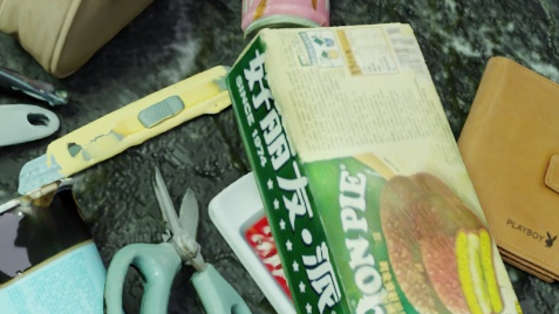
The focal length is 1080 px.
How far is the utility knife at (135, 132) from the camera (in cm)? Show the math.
Edges: (18, 176), (227, 85)
True span parallel to the image plane ≈ 14.7 cm
Apparent span = √((227 − 18)² + (176 − 85)²) = 228 px
Depth = focal length × true span ÷ apparent span = 1080 × 14.7 ÷ 228 = 69.6 cm
